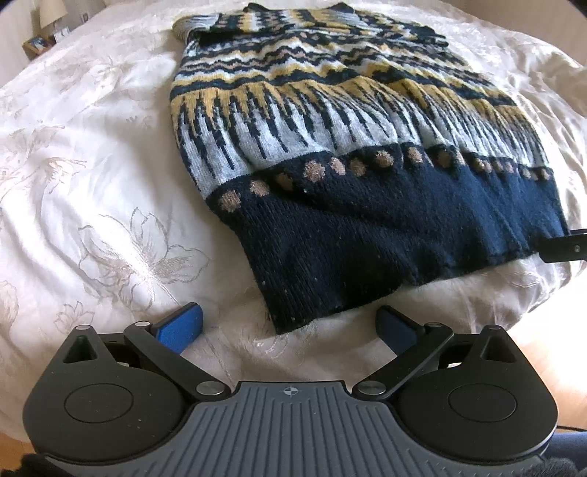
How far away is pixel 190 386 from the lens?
0.062m

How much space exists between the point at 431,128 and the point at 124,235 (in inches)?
8.82

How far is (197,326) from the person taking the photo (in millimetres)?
131

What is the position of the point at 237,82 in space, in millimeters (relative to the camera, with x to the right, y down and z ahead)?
(-42, -130, 184)

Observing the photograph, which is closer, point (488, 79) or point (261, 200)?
point (261, 200)

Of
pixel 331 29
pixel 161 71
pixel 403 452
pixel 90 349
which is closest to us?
pixel 403 452

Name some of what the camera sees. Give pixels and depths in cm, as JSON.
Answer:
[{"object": "patterned sweater", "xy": [330, 154], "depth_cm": 15.0}, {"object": "bed", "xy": [92, 166], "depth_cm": 15.5}]

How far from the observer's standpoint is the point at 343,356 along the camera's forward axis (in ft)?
0.443

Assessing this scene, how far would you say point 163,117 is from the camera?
175mm

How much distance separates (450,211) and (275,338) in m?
0.134

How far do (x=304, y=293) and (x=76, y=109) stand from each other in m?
0.309

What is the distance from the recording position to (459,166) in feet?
0.540

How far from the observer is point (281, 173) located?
142mm

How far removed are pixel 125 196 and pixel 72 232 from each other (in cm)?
4.5

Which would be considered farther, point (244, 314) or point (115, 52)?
point (115, 52)

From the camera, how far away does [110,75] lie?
23.8 centimetres

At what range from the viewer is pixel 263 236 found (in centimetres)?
14.1

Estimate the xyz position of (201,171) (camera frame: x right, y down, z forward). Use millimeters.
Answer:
(-50, -42, 143)
